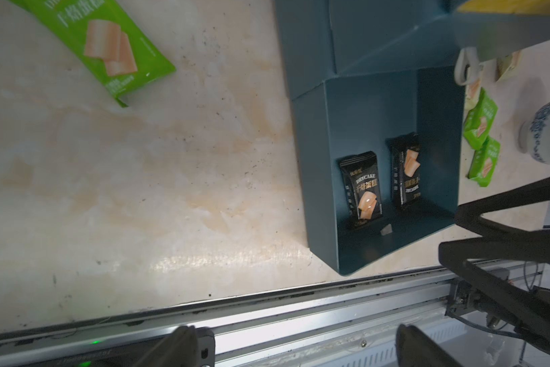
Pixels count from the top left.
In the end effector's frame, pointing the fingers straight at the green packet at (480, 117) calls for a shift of 29 centimetres to the right and 4 centimetres up.
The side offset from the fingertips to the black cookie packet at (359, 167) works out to 8 centimetres to the right.
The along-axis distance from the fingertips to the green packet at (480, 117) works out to 30 centimetres.
